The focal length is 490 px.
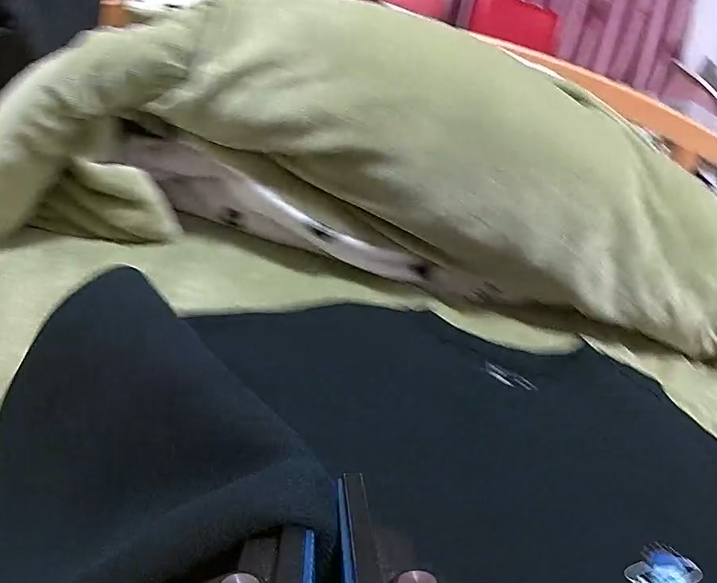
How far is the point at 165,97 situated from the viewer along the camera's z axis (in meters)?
0.417

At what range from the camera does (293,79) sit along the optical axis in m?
0.398

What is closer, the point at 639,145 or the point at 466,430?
the point at 466,430

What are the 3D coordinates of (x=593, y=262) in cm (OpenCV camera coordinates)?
(22.2, -3.3, 43.0)

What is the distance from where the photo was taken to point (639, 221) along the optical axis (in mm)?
443

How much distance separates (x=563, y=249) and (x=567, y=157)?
87 millimetres

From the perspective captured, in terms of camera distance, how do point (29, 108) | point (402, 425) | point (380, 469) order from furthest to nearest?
point (29, 108), point (402, 425), point (380, 469)

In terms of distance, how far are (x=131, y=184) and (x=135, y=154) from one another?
0.062 meters

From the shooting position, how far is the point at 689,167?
2.551 ft

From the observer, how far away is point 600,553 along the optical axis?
0.257 metres

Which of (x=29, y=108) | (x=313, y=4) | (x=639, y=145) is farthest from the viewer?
(x=639, y=145)

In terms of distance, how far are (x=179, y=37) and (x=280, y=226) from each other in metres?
0.216

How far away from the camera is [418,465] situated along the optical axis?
0.966 feet

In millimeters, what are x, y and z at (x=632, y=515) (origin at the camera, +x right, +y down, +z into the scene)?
(201, 151, 287)

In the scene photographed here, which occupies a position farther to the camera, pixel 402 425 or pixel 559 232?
pixel 559 232

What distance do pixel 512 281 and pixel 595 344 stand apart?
0.382ft

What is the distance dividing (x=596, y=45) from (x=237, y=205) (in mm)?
2055

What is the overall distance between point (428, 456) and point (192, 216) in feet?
1.281

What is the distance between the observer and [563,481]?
1.002 feet

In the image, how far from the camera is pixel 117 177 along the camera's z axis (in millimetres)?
438

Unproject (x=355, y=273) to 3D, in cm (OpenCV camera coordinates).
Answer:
(-0.3, -1.8, 49.1)

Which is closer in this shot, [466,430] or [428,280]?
[466,430]

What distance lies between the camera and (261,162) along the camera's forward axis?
0.448 meters
